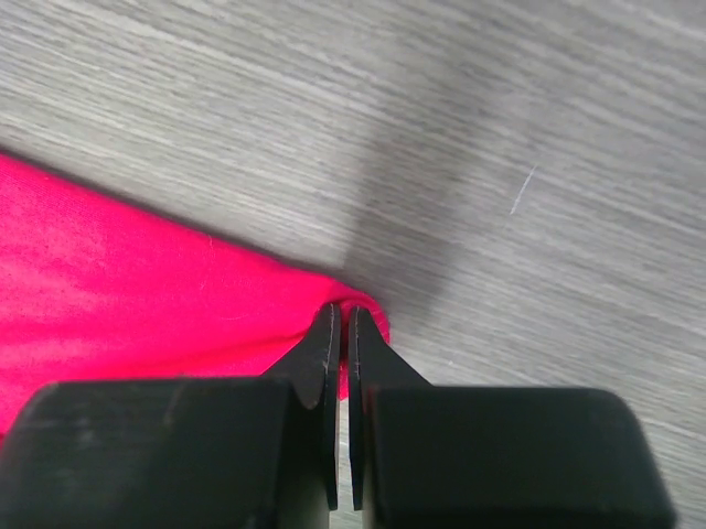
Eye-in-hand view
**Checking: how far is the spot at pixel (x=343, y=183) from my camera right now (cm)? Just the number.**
14.2

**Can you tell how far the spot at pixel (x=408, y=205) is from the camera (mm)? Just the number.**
143

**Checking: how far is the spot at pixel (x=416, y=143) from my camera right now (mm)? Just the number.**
136

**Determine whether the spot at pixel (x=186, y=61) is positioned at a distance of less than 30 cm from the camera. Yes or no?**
yes

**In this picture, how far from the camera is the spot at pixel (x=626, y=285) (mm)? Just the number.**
149

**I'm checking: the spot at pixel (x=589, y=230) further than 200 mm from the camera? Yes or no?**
no

